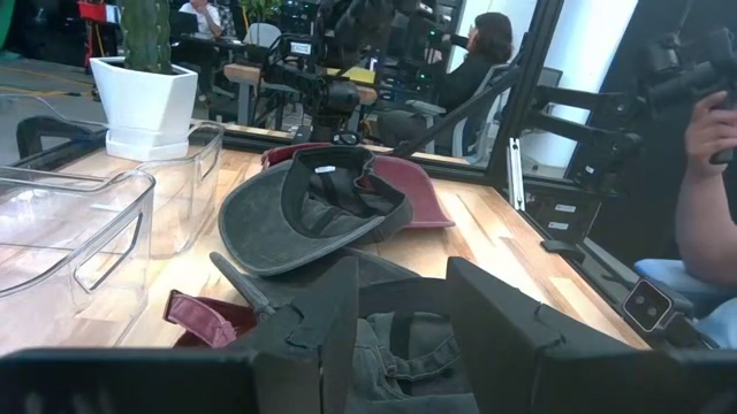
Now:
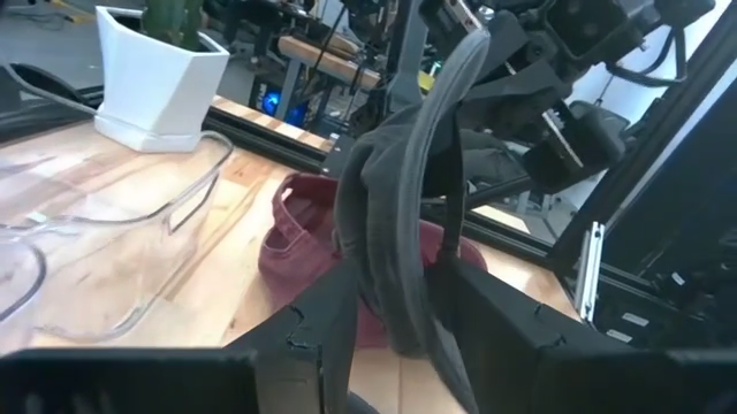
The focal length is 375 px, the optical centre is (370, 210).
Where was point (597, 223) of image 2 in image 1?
[512, 138]
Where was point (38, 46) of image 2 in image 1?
out of view
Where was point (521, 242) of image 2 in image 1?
[460, 170]
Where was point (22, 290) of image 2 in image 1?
[147, 185]
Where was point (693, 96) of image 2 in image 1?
[547, 24]
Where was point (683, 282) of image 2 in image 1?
[593, 170]
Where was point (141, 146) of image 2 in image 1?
[148, 156]
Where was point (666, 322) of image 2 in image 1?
[588, 204]
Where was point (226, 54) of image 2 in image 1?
[195, 74]
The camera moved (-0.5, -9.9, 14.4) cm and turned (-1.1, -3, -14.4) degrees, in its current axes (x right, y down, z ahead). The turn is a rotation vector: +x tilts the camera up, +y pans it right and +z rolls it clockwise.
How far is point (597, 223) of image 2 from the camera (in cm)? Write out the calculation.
Same point in image 1: (512, 138)
Lens distortion: small
With the camera's turn undone = (512, 138) rotated by (1.1, 3, 14.4) degrees = (550, 170)
Shift in y = 170 - 223 = -53 px
Pixels from centre = 170 - 210 = -40 px
Depth = (focal length * move down - pixels from centre * move ahead) / shift = (375 * (-9.9) - (-40) * 14.4) / (-53) = (-3712.5 - (-576)) / (-53) = -3136.5 / (-53) = 59.2 cm
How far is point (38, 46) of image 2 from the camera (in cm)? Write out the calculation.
Same point in image 1: out of view, so can't triangulate
Depth ~ 258.7 cm
